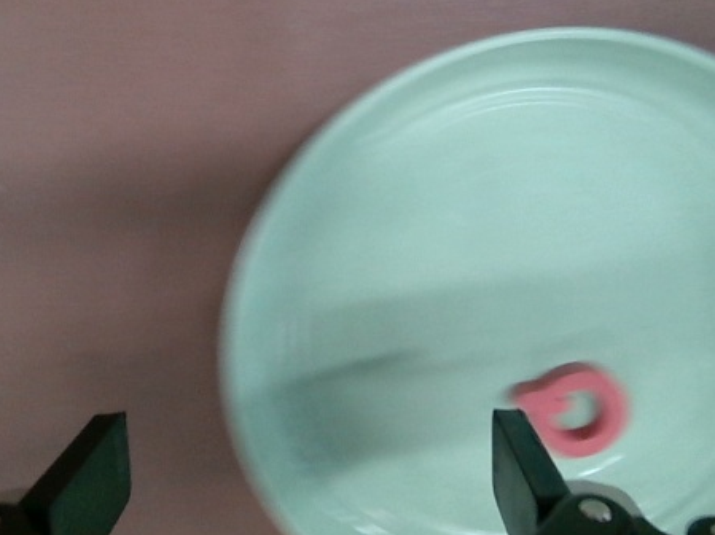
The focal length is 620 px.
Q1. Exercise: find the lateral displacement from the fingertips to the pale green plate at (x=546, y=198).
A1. Looks like 7.4 cm right.

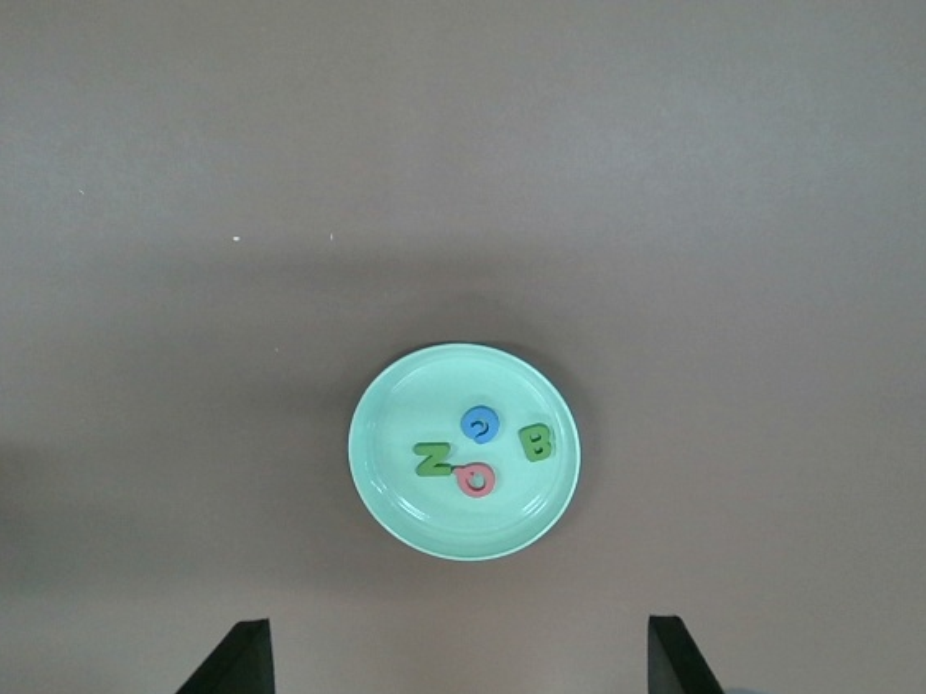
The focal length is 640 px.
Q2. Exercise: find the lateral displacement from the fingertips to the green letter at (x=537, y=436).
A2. Looks like 4.5 cm right.

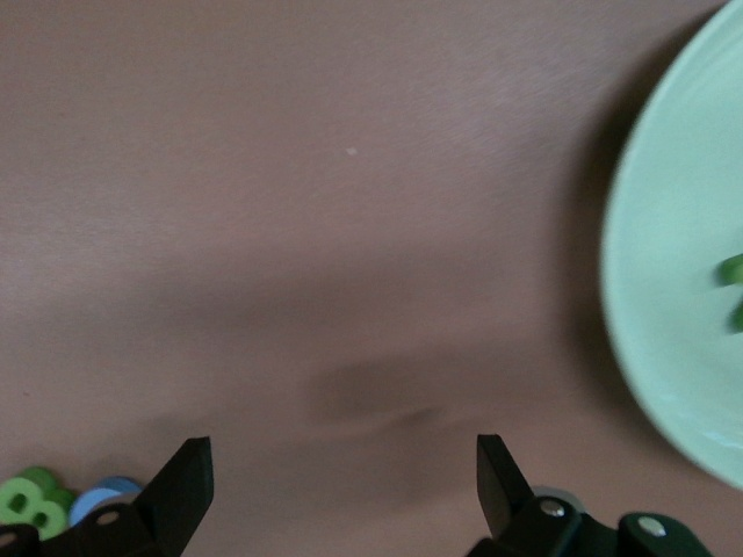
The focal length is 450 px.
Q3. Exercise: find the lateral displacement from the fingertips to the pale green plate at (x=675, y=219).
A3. Looks like 12.3 cm right.

